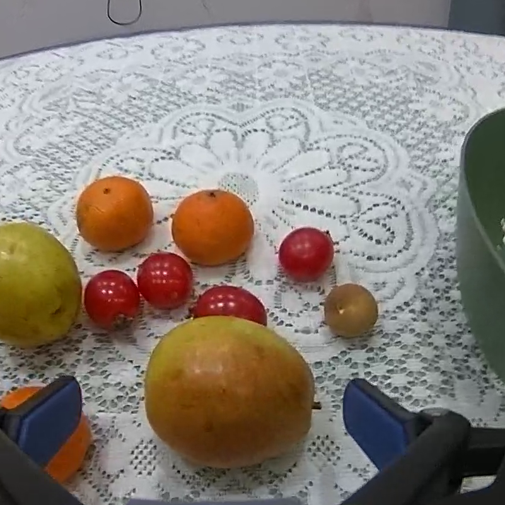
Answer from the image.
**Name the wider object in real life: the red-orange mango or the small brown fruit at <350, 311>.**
the red-orange mango

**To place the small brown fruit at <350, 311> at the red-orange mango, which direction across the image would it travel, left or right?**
left

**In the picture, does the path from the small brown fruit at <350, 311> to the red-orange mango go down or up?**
down

